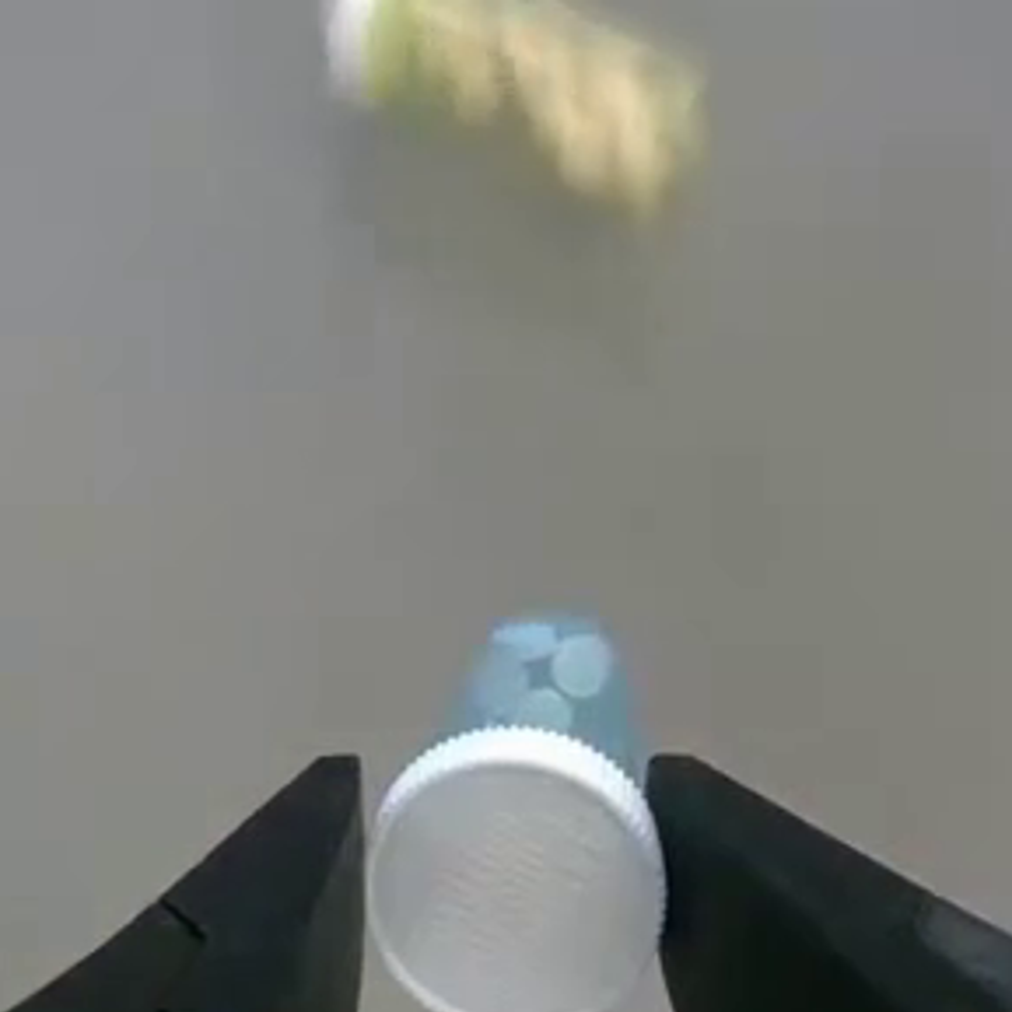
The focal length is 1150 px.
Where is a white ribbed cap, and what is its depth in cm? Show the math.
Location: (513, 845)
Edge pixels: (369, 882), (663, 882)
Span in pixels = 663 - 369 = 294 px
True span: about 2.3 cm
Distance = focal length * true span / span in pixels = 1150 * 2.3 / 294 = 9.0 cm
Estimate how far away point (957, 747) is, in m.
0.193
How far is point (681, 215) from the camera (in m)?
0.198
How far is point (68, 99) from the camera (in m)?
0.221
